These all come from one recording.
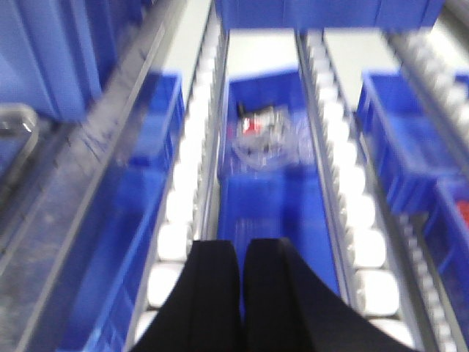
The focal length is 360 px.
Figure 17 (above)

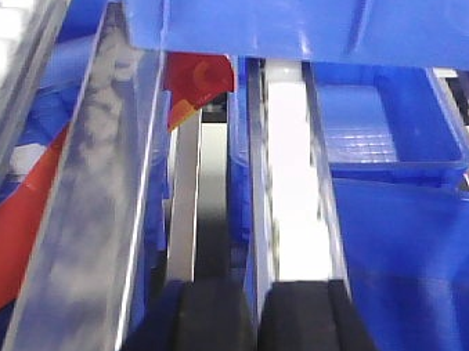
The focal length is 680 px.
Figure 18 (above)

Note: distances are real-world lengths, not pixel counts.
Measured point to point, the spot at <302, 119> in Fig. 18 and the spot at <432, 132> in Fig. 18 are 480 mm apart.
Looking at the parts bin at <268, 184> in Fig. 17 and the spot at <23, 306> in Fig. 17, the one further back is the parts bin at <268, 184> in Fig. 17.
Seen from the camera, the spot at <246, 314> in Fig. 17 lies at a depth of 83 mm.
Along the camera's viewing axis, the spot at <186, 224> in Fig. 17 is 305 mm out.
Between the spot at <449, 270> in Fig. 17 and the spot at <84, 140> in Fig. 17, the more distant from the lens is the spot at <449, 270> in Fig. 17.
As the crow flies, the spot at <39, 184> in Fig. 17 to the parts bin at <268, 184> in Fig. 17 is 623 mm.
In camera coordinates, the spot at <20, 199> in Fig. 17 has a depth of 308 mm.
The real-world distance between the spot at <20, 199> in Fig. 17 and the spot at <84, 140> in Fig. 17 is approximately 71 mm.
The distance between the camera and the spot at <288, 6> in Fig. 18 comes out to 347 mm.
